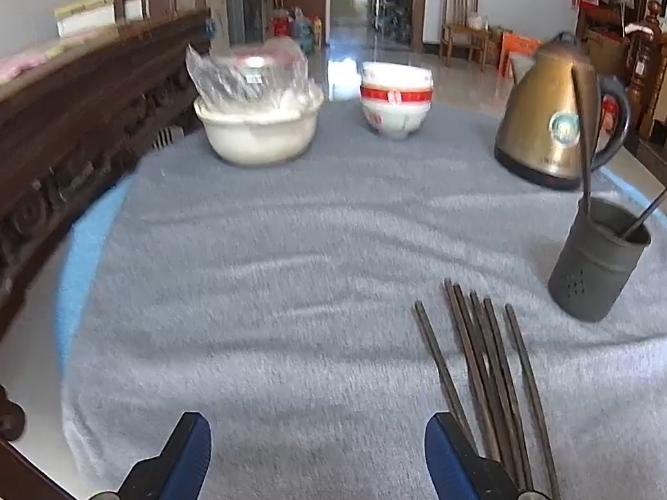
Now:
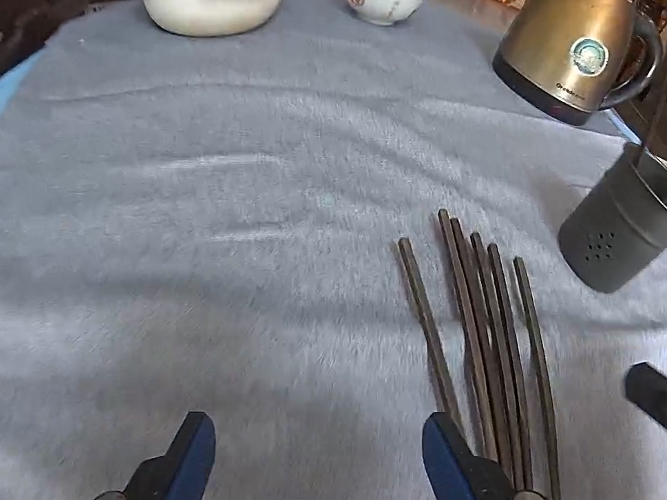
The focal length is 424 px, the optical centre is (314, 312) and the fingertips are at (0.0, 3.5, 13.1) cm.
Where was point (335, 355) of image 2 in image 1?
[373, 381]
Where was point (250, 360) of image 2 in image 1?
[316, 387]
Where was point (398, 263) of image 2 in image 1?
[415, 319]
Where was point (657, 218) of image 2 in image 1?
[613, 249]
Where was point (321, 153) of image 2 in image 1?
[357, 250]
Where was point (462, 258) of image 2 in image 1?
[462, 311]
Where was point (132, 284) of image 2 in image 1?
[231, 345]
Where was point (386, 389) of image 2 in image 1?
[410, 401]
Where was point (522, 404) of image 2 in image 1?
[517, 414]
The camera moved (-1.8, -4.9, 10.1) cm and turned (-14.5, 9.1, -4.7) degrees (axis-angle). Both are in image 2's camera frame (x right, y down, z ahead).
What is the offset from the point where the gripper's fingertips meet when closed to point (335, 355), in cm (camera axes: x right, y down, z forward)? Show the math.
Match in image 1: (373, 381)
Lens distortion: small
With the camera's turn undone = (373, 381) rotated by (14.5, -9.1, 4.7) degrees = (303, 275)
Parallax in y = 275 - 355 = -80 px
Pixels from centre = 275 - 312 = -37 px
Depth = (focal length * move down - pixels from centre * move ahead) / parallax = (424 * (-4.9) - (-37) * 10.1) / (-80) = (-2077.6 - (-373.7)) / (-80) = -1703.9 / (-80) = 21.3 cm
Right of the camera = (x - centre x) * depth / focal length = (335 - 314) * 21.3 / 424 = 1.1 cm
Down from the camera = (y - centre y) * depth / focal length = (355 - 312) * 21.3 / 424 = 2.2 cm
From the fingertips = (right, down, depth) - fingertips = (1.1, 2.2, 21.3) - (0.0, 3.5, 13.1) = (1.1, -1.3, 8.2) cm
Between the fingers? no
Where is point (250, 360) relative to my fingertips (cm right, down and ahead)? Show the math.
Match in image 1: (316, 387)
Lens distortion: small
With the camera's turn undone = (316, 387) rotated by (14.5, -9.1, 4.7) degrees = (246, 276)
Parallax in y = 276 - 360 = -84 px
Pixels from centre = 276 - 312 = -36 px
Depth = (focal length * move down - pixels from centre * move ahead) / parallax = (424 * (-4.9) - (-36) * 10.1) / (-84) = (-2077.6 - (-363.6)) / (-84) = -1714 / (-84) = 20.4 cm
Right of the camera = (x - centre x) * depth / focal length = (250 - 314) * 20.4 / 424 = -3.1 cm
Down from the camera = (y - centre y) * depth / focal length = (360 - 312) * 20.4 / 424 = 2.3 cm
From the fingertips = (right, down, depth) - fingertips = (-3.1, 2.3, 20.4) - (0.0, 3.5, 13.1) = (-3.1, -1.2, 7.3) cm
Between the fingers? no
